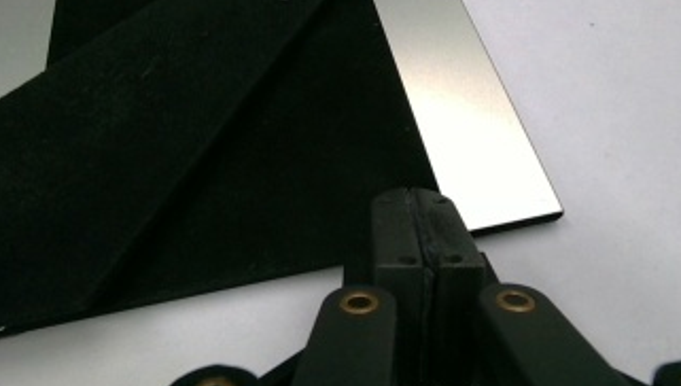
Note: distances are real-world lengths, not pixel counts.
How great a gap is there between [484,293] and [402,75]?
8.5cm

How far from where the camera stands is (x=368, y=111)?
11.6 cm

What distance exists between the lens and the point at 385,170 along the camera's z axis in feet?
0.334

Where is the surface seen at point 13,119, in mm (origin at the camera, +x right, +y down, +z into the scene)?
(-74, -17, 108)

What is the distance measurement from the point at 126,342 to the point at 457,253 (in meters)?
0.076

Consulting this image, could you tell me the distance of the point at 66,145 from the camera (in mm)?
102

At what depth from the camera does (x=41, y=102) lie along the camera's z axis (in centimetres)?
11.2

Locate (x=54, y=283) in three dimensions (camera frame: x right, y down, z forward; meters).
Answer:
(-0.064, 0.020, 0.107)

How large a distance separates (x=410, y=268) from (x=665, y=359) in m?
0.069

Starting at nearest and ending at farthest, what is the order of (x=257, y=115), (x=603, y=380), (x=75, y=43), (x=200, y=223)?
1. (x=603, y=380)
2. (x=200, y=223)
3. (x=257, y=115)
4. (x=75, y=43)

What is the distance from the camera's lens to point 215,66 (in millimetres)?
122

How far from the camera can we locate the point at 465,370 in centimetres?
7.6

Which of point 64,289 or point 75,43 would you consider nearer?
point 64,289

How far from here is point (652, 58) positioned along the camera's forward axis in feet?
0.457

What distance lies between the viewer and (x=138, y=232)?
0.092 m

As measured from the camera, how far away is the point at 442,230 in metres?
0.084

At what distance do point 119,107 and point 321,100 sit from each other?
0.157 feet

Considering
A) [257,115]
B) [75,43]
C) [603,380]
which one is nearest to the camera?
[603,380]

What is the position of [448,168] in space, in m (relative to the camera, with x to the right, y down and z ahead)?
(0.029, -0.006, 0.121)

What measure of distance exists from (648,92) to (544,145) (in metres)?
0.040

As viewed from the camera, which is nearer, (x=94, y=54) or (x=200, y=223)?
(x=200, y=223)

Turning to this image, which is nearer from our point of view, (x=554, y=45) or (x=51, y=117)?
(x=51, y=117)
